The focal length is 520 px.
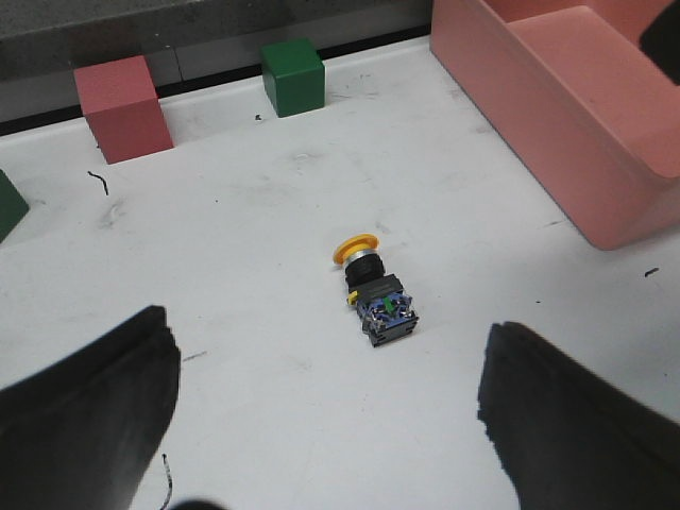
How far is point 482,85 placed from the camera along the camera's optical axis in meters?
0.496

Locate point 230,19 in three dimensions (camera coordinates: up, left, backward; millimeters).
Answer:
(194, 101, -481)

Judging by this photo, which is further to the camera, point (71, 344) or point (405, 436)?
point (71, 344)

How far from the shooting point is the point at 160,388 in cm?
10.2

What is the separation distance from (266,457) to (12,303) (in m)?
0.222

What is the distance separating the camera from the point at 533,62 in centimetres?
41.2

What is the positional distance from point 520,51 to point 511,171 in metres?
0.105

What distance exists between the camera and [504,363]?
0.103m

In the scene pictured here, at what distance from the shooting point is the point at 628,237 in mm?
413

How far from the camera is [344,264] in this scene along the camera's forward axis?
1.291 ft

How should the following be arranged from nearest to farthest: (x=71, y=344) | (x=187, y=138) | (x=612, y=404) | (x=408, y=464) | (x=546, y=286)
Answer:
(x=612, y=404) < (x=408, y=464) < (x=71, y=344) < (x=546, y=286) < (x=187, y=138)

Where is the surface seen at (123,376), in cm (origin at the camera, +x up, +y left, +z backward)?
(-2.4, 3.6, -8.7)

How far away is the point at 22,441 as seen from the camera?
6.5cm

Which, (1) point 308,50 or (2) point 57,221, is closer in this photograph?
(2) point 57,221

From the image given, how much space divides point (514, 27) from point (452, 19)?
131mm

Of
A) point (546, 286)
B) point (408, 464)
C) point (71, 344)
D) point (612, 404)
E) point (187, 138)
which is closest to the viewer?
point (612, 404)

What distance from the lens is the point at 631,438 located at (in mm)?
71

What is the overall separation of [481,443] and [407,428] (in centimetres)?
4.9

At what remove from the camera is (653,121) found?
515 mm

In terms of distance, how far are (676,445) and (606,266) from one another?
0.393m

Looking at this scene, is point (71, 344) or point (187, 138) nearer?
point (71, 344)

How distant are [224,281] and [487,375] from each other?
1.044ft

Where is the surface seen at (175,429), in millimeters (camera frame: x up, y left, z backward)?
(-128, 107, -340)
